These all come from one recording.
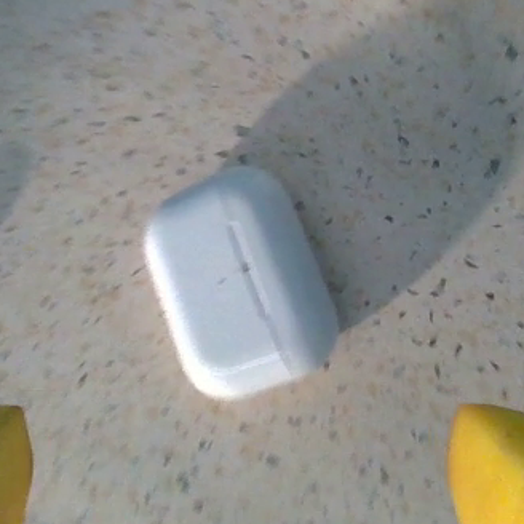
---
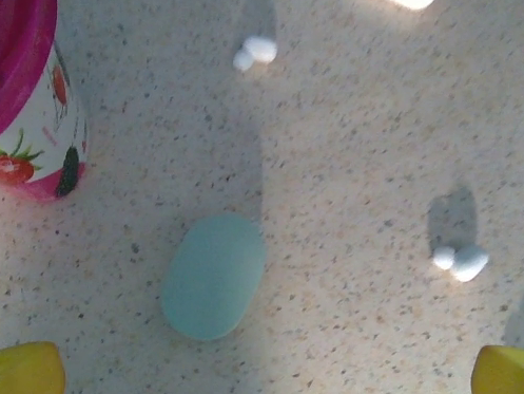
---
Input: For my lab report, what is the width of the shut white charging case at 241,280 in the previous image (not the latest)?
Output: ~1.7 inches
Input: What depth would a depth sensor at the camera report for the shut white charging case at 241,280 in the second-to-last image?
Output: ~6.4 inches
